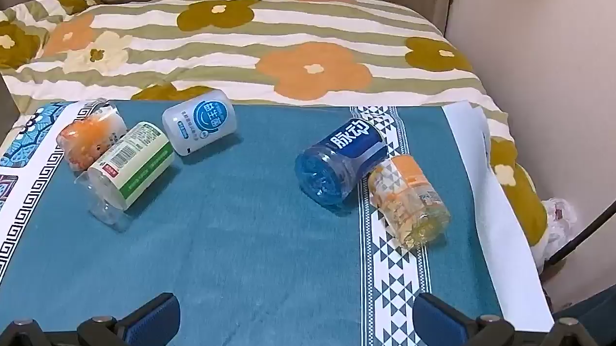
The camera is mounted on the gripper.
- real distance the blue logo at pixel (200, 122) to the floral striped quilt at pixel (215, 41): 26 in
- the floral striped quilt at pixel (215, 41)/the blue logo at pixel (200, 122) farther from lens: The floral striped quilt
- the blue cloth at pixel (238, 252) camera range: 13 in
